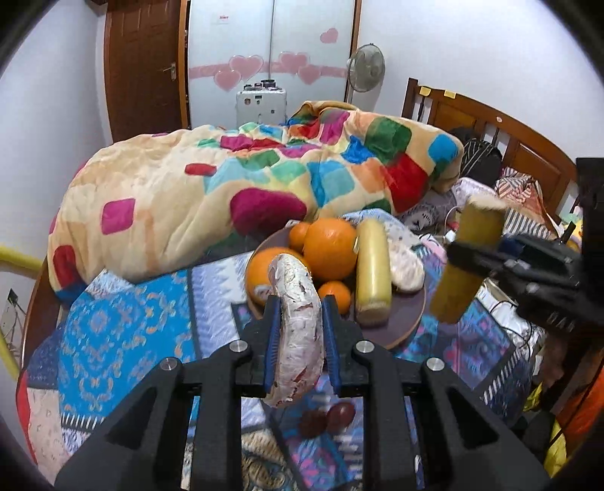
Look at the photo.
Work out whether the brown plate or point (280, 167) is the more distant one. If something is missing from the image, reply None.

point (280, 167)

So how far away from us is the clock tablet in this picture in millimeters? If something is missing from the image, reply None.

None

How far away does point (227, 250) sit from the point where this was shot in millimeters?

427

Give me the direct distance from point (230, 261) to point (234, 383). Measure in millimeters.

228

